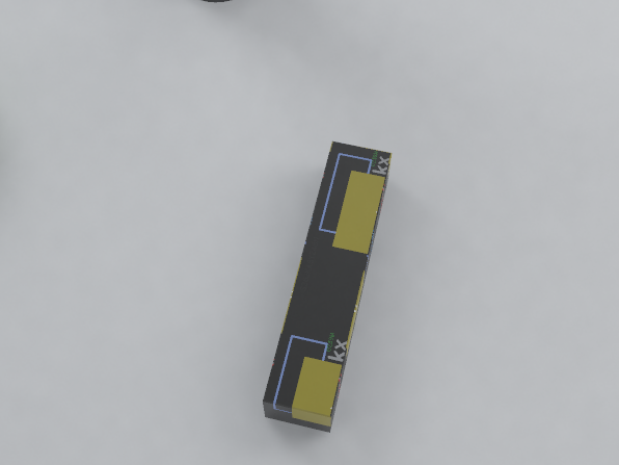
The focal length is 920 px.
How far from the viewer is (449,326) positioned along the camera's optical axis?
2.049ft

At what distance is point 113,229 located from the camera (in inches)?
25.92

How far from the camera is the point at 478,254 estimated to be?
2.128 ft

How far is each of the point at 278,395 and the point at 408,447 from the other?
9.2cm

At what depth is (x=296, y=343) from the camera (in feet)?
1.904

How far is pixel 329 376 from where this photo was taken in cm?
57.1

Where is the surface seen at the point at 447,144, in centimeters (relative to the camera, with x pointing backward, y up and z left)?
(-69.0, 6.6, -10.4)

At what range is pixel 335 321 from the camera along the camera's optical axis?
0.587 metres

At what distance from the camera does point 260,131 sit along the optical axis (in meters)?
0.696

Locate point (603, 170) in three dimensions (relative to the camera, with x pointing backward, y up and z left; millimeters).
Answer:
(-679, 46, -217)

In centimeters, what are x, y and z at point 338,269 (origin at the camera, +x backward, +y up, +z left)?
(-60.3, -2.5, -1.9)

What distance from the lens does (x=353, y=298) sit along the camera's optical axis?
0.594m

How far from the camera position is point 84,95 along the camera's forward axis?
712mm
